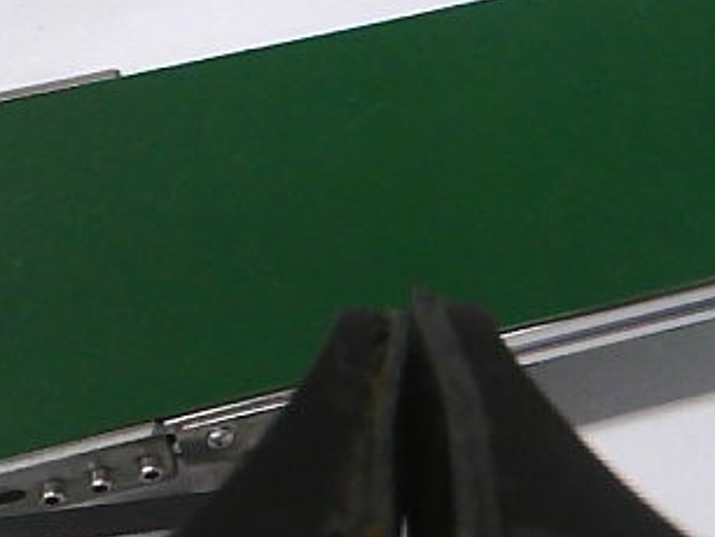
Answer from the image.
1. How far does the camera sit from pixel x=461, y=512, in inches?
Somewhere near 3.1 inches.
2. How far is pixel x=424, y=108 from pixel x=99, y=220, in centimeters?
Around 12.1 centimeters, point to point.
